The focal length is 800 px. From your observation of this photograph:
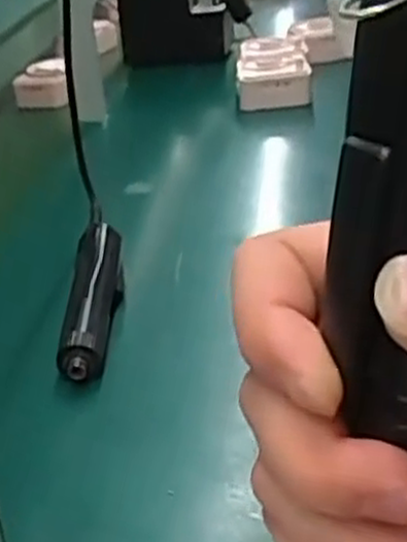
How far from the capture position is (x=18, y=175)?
4.370 ft

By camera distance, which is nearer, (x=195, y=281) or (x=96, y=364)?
(x=96, y=364)

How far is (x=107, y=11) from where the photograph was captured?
1771 mm

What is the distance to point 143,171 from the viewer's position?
42.11 inches

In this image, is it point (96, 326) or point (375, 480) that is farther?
point (96, 326)

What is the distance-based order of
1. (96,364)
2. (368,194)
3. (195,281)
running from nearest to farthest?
1. (368,194)
2. (96,364)
3. (195,281)

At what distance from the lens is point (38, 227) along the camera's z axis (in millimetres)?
1334

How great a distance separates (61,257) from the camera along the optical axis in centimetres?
133.2

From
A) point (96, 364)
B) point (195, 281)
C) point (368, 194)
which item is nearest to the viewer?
point (368, 194)

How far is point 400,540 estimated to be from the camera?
0.173 metres

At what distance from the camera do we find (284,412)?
0.178m

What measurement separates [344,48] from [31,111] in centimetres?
49.4

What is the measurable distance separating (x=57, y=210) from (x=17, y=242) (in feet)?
0.282

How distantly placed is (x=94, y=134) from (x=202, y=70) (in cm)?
41.5

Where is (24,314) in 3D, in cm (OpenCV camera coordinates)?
(-29.9, 7.2, 132.0)

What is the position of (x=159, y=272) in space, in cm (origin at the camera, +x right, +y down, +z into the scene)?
(-4.1, 0.2, 73.8)

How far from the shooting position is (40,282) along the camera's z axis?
1330mm

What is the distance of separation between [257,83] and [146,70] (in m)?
0.370

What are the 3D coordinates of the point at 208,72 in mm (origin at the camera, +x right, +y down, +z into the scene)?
(5, -340, 1462)

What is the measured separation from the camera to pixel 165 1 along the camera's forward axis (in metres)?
1.393

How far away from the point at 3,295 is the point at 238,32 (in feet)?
2.082

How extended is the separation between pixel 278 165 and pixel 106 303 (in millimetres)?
541
